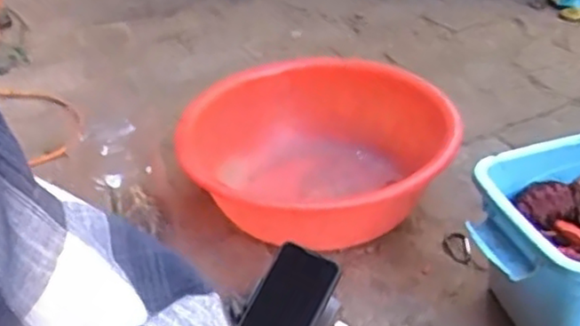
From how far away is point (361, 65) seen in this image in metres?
0.98

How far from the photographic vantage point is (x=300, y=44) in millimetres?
1390

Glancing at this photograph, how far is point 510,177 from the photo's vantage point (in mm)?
743

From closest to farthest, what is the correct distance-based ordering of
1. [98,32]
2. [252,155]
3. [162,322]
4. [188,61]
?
[162,322], [252,155], [188,61], [98,32]

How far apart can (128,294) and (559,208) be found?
0.52 meters

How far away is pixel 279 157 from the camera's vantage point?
0.96 m

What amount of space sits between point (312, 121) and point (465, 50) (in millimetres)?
454

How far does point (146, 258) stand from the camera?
365 mm

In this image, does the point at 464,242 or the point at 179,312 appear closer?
the point at 179,312

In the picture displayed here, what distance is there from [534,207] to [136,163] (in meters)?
0.46

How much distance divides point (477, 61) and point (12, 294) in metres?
1.07

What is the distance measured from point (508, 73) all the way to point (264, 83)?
0.47m

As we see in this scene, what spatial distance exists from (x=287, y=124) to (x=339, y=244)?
214 millimetres

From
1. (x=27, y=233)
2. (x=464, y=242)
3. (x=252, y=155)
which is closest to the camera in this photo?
(x=27, y=233)

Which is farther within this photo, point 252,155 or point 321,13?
point 321,13

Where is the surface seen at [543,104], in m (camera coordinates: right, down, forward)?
(0.403, -0.094, 1.079)

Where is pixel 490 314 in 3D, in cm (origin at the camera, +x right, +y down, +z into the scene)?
(22.0, 16.5, 74.9)

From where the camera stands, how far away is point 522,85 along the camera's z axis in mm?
1138

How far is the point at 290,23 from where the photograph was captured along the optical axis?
1.46 m

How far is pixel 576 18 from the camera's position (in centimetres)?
134.1

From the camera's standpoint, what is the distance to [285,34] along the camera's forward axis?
1.41m

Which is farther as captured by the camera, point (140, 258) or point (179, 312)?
point (140, 258)

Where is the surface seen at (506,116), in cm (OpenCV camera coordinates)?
(34.2, -7.3, 106.8)
